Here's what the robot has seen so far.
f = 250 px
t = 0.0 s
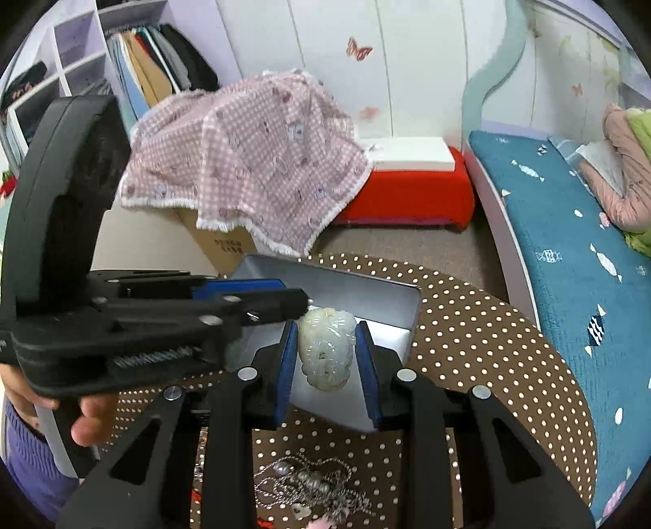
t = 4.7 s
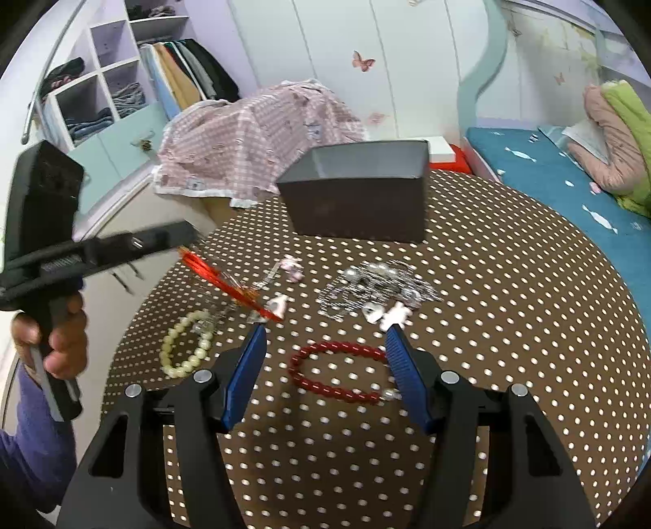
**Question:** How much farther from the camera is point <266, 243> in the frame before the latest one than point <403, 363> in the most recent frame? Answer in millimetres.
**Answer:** 696 millimetres.

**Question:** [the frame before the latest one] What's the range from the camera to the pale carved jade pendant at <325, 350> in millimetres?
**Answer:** ~115 millimetres.

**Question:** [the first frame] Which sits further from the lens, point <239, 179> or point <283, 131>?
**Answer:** Point <283, 131>.

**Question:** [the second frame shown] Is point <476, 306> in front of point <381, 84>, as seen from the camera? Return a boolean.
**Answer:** True

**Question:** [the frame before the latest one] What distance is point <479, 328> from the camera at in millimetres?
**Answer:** ~183 millimetres.

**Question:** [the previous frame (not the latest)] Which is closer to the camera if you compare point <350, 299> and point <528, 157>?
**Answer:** Point <350, 299>.

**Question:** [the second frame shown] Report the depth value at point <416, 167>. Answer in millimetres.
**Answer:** ~186 millimetres.

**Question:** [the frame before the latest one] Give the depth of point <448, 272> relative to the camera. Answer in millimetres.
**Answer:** ~1035 millimetres.

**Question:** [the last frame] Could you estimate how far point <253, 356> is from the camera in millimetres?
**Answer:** ~97 millimetres.

